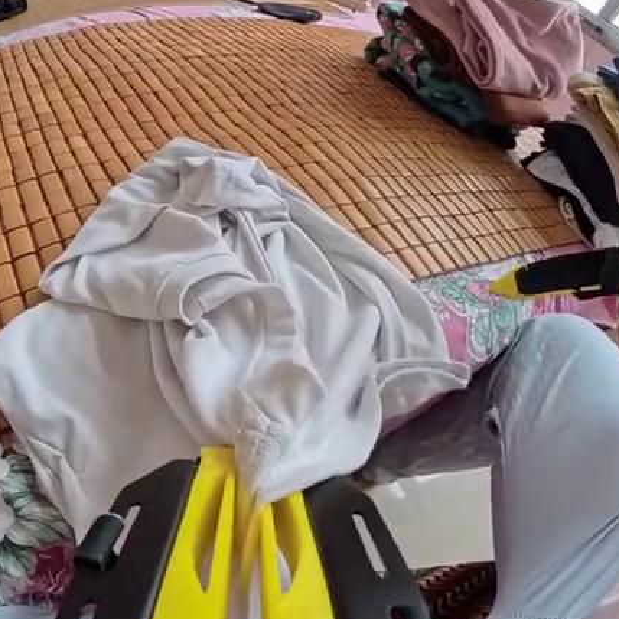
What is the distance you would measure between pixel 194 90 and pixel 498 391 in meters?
0.642

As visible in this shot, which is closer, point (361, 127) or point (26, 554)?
point (26, 554)

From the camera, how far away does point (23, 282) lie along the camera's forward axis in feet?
1.078

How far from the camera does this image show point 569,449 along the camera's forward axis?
350 mm

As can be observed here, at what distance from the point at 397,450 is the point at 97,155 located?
0.668m

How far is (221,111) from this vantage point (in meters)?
0.610

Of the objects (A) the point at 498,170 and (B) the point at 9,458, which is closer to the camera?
(B) the point at 9,458

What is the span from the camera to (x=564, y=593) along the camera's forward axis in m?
0.213

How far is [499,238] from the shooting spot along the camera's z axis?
2.036 ft

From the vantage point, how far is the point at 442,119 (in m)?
0.846

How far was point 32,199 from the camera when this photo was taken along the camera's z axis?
1.292 feet

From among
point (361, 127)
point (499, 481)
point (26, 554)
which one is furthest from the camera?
point (361, 127)

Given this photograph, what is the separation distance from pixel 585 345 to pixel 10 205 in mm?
692

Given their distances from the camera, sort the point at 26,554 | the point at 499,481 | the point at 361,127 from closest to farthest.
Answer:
the point at 26,554 → the point at 499,481 → the point at 361,127

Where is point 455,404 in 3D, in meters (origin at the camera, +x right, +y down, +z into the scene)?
(0.228, 0.135, 0.603)

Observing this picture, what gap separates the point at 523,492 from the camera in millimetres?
349

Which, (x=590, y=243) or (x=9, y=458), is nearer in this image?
(x=9, y=458)

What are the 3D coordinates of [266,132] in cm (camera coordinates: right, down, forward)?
(-5.6, -26.5, 59.1)

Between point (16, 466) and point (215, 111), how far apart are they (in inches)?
22.00

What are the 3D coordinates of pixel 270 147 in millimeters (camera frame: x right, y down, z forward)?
(-48, -227, 564)

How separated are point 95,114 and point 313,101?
0.360 meters

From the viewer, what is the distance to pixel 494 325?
1.733 ft

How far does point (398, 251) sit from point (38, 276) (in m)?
0.396
